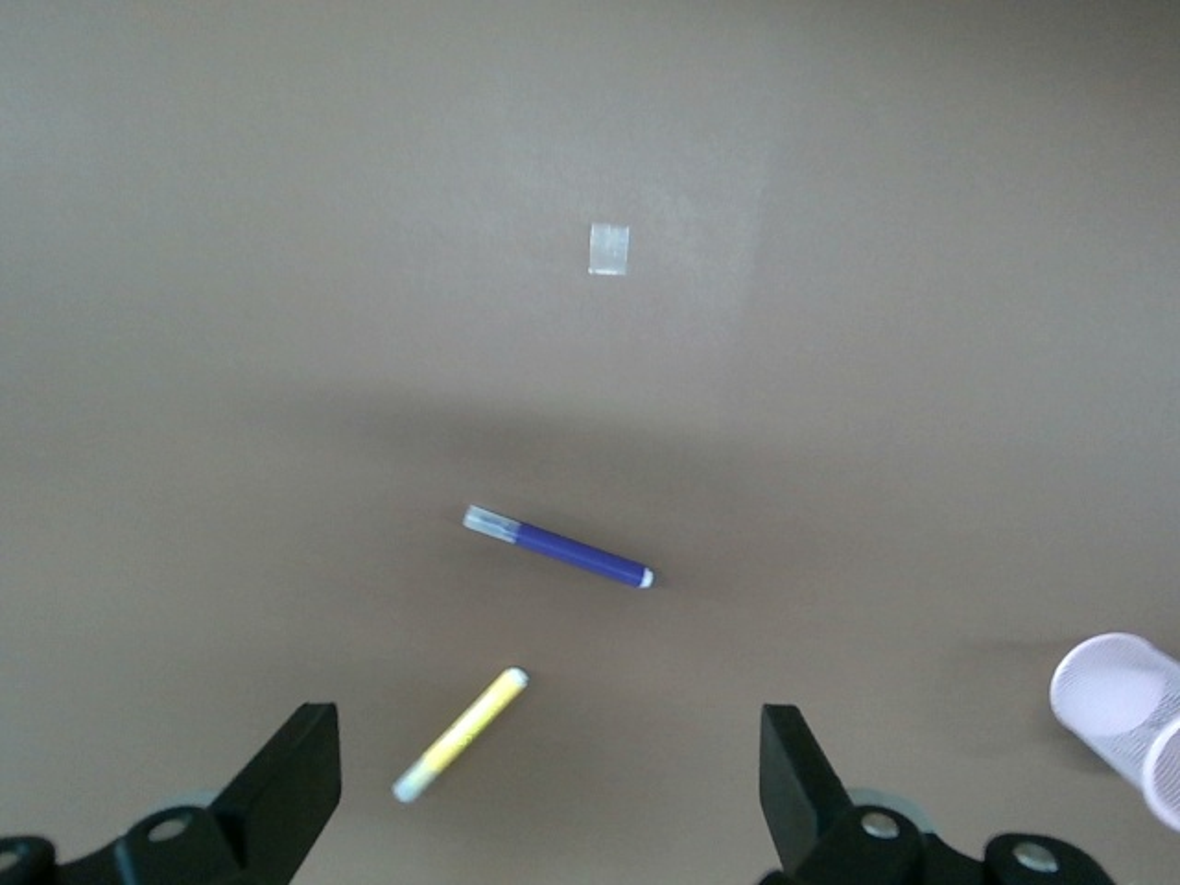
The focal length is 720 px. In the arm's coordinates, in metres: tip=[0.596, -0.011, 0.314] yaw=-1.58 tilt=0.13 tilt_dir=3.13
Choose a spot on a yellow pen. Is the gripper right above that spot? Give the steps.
Yellow pen: at (509, 683)
Where the gripper would land: (580, 439)
Offset right in the image ≈ -0.053 m
Offset up in the image ≈ -0.172 m
Image right, in the arm's axes = (cos(yaw), sin(yaw)) = (cos(-1.58), sin(-1.58)) = (-0.009, -1.000)
Image up, in the arm's axes = (-sin(yaw), cos(yaw)) = (1.000, -0.009)
Move = offset right × image right + offset up × image up = -0.053 × (-0.009, -1.000) + (-0.172) × (1.000, -0.009) = (-0.172, 0.055) m
Target = tip + move = (0.596, -0.011) + (-0.172, 0.055) = (0.424, 0.044) m
Distance to move = √((-0.172)² + 0.055²) = 0.181 m
Lined up (within 0.02 m)? 0.181 ≥ 0.02, so no
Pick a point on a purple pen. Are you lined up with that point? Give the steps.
Purple pen: at (482, 520)
Where the gripper would land: (580, 439)
Offset right in the image ≈ -0.068 m
Offset up in the image ≈ -0.055 m
Image right, in the arm's axes = (cos(yaw), sin(yaw)) = (cos(-1.58), sin(-1.58)) = (-0.009, -1.000)
Image up, in the arm's axes = (-sin(yaw), cos(yaw)) = (1.000, -0.009)
Move = offset right × image right + offset up × image up = -0.068 × (-0.009, -1.000) + (-0.055) × (1.000, -0.009) = (-0.054, 0.068) m
Target = tip + move = (0.596, -0.011) + (-0.054, 0.068) = (0.542, 0.057) m
Distance to move = √((-0.054)² + 0.068²) = 0.087 m
Lined up (within 0.02 m)? 0.087 ≥ 0.02, so no
